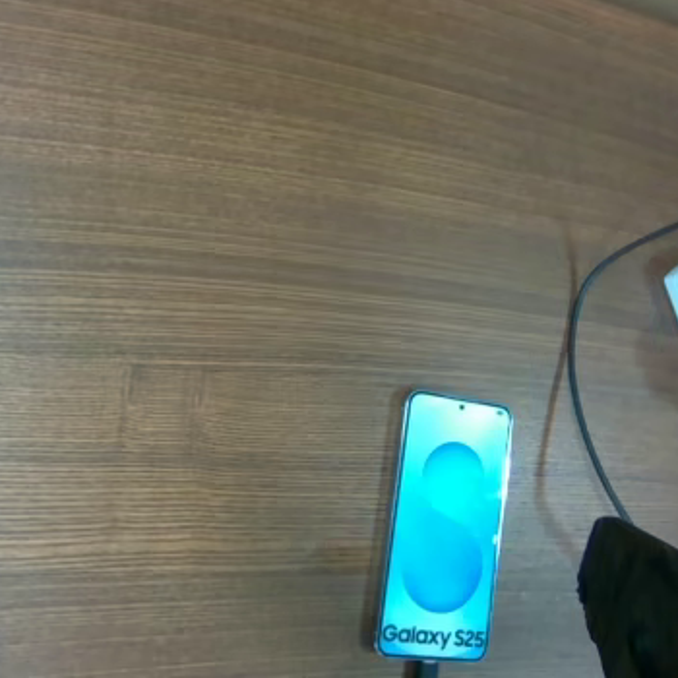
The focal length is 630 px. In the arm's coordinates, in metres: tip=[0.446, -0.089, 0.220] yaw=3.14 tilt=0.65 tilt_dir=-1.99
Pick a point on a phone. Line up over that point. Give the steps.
Phone: at (434, 622)
Going straight down, the gripper lands at: (139, 453)
Offset right in the image ≈ 0.165 m
Offset up in the image ≈ -0.096 m
Image right, in the arm's axes = (cos(yaw), sin(yaw)) = (cos(3.14), sin(3.14)) = (-1.000, 0.002)
Image up, in the arm's axes = (-sin(yaw), cos(yaw)) = (-0.002, -1.000)
Move = offset right × image right + offset up × image up = 0.165 × (-1.000, 0.002) + (-0.096) × (-0.002, -1.000) = (-0.165, 0.096) m
Target = tip + move = (0.446, -0.089) + (-0.165, 0.096) = (0.281, 0.007) m
Length of the move = √((-0.165)² + 0.096²) = 0.191 m
Lined up before moving (within 0.02 m)? 0.191 ≥ 0.02, so no
